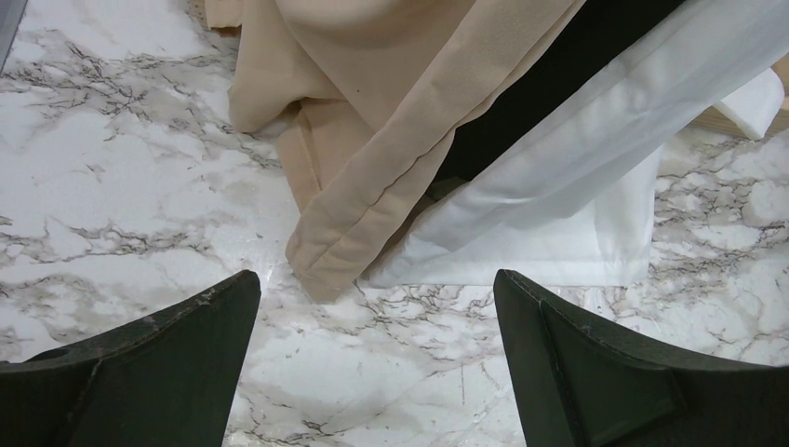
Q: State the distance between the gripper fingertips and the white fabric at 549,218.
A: 10.1 inches
